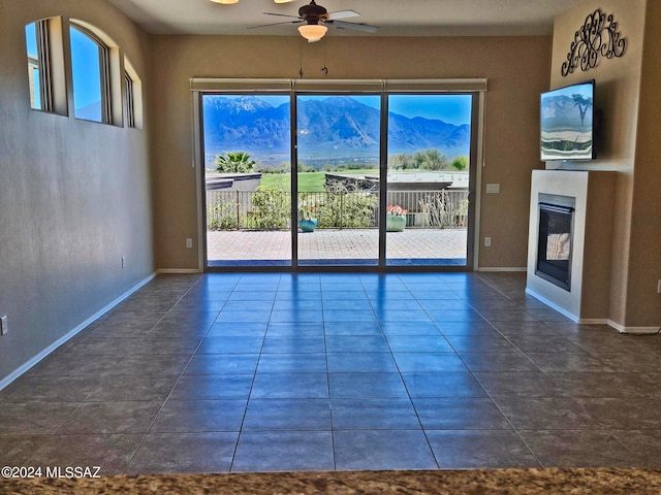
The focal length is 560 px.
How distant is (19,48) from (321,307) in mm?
3157

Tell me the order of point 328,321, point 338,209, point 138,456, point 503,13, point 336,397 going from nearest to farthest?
1. point 138,456
2. point 336,397
3. point 328,321
4. point 503,13
5. point 338,209

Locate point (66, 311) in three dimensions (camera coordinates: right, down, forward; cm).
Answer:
(-206, 50, 438)

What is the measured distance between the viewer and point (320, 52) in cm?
671

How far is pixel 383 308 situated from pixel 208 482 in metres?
4.51

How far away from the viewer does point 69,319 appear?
4441 millimetres

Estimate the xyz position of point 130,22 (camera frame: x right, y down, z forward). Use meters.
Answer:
(-2.13, -2.40, 5.99)

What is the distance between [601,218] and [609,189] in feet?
0.81

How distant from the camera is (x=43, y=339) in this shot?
3.99 metres

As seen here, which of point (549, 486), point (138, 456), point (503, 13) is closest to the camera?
point (549, 486)

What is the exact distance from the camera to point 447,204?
283 inches

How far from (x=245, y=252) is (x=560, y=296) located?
3.87 meters

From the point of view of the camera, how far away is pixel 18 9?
3.62m

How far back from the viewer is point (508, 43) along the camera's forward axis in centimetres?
679

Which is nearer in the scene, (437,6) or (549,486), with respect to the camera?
(549,486)

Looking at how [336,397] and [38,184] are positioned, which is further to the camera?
[38,184]

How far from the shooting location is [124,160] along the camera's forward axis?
5.85 meters

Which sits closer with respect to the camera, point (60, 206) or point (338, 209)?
point (60, 206)

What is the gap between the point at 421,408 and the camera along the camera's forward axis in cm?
311

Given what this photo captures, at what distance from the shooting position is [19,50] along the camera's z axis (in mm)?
3670

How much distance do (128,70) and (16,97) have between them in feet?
8.76

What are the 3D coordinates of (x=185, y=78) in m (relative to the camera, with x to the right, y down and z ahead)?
(-1.74, -2.03, 6.75)

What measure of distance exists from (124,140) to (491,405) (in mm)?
4535
